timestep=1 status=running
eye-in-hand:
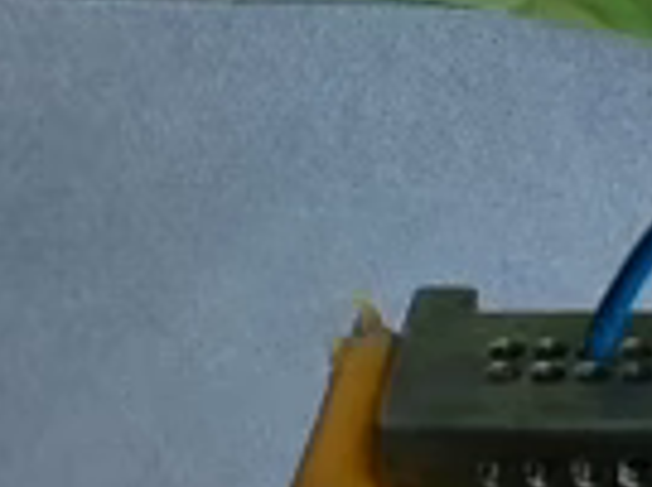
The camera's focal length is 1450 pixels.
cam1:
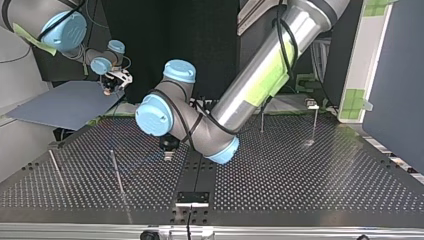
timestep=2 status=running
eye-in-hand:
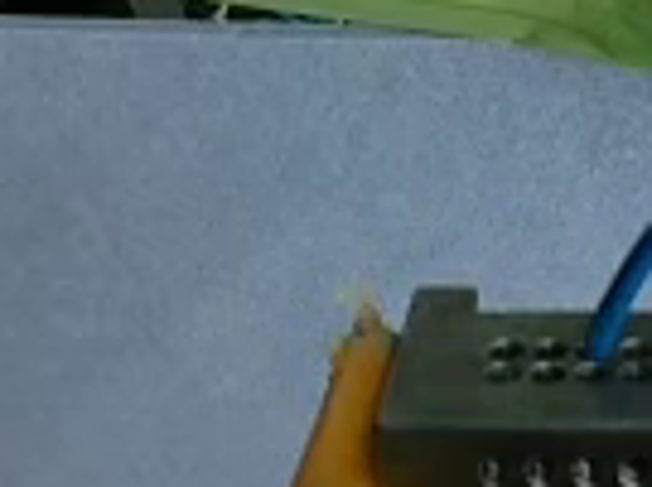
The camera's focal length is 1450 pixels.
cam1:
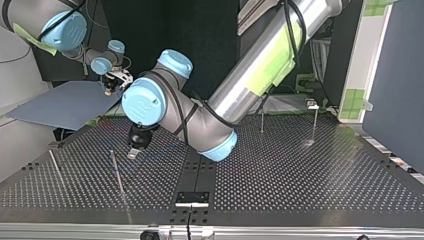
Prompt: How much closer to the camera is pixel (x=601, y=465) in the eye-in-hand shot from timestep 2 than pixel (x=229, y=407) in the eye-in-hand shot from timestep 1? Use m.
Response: 0.473 m.

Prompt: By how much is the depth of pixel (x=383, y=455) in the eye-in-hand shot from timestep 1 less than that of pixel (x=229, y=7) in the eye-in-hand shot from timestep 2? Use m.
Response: 0.330 m.

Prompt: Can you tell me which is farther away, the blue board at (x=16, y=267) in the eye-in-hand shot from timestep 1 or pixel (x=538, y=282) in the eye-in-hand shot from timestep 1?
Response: The blue board at (x=16, y=267) in the eye-in-hand shot from timestep 1.

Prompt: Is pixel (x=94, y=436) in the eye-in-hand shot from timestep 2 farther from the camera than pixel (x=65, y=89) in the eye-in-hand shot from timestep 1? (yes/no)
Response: Yes.

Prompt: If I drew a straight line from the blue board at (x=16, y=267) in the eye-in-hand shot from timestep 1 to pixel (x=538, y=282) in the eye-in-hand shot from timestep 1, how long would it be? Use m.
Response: About 0.194 m.

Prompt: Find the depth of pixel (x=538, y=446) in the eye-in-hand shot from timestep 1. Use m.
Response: About 0.114 m.

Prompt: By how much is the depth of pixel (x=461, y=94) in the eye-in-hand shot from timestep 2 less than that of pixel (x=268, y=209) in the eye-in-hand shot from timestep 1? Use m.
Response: 0.069 m.

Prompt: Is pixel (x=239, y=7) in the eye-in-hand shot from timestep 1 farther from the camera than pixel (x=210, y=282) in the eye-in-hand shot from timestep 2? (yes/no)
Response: No.

